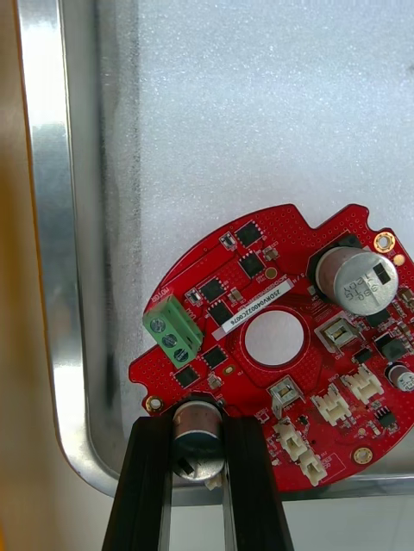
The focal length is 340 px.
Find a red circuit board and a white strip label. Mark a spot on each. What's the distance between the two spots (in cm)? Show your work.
Red circuit board: pixel (241, 385), depth: about 10.8 cm
White strip label: pixel (275, 294), depth: about 10.5 cm
Gap in the image plane: about 3.1 cm
Depth gap = 10.8 - 10.5 = 0.3 cm
Distance = sqrt(gap in the image plane^2 + depth gap^2) = sqrt(3.1^2 + 0.3^2) = 3.1 cm
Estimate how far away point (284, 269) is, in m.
0.104
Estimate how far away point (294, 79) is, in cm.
11.7
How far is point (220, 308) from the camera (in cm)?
10.5
